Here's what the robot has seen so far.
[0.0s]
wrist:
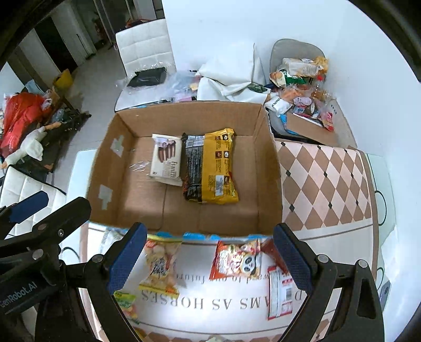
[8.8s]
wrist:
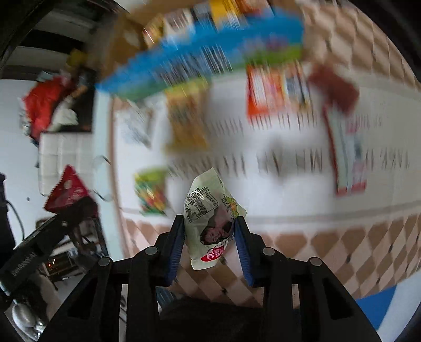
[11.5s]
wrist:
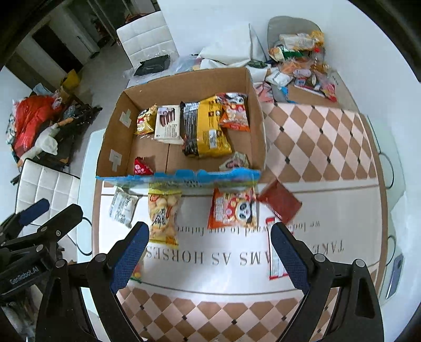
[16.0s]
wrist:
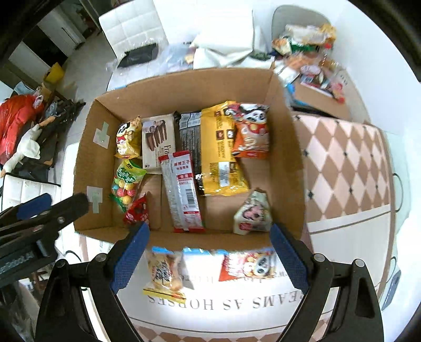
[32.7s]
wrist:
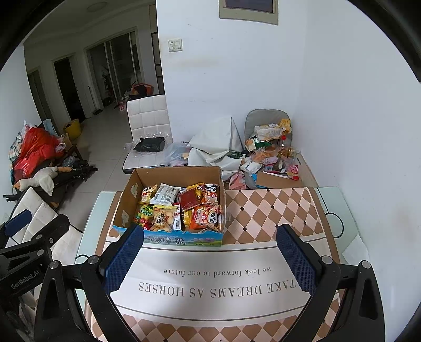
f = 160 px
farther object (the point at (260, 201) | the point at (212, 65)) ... The point at (212, 65)
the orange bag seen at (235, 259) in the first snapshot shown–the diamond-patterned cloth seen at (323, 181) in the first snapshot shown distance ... 28 cm
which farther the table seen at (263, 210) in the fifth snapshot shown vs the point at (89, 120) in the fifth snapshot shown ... The point at (89, 120) in the fifth snapshot shown
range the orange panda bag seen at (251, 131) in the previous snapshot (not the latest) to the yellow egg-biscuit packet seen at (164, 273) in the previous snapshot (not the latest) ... 26 cm
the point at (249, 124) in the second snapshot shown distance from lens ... 21 cm
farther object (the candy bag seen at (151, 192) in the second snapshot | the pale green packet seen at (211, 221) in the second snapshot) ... The candy bag
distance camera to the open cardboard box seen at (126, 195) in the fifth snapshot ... 51 cm
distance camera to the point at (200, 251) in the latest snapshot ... 46 cm
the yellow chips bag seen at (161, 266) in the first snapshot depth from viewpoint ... 26 cm
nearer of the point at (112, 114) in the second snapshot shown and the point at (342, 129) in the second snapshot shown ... The point at (342, 129) in the second snapshot shown
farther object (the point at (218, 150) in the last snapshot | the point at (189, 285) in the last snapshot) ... The point at (218, 150) in the last snapshot
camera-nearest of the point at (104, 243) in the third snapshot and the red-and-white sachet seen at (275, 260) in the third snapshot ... The red-and-white sachet seen at (275, 260) in the third snapshot
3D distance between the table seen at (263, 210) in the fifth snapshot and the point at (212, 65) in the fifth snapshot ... 90 cm
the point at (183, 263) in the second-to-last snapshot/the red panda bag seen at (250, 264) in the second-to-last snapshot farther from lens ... The point at (183, 263) in the second-to-last snapshot
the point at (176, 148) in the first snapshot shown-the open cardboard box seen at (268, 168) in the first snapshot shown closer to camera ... The open cardboard box seen at (268, 168) in the first snapshot shown
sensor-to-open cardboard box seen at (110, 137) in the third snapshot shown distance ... 33 cm
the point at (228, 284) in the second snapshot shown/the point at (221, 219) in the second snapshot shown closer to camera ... The point at (221, 219) in the second snapshot shown
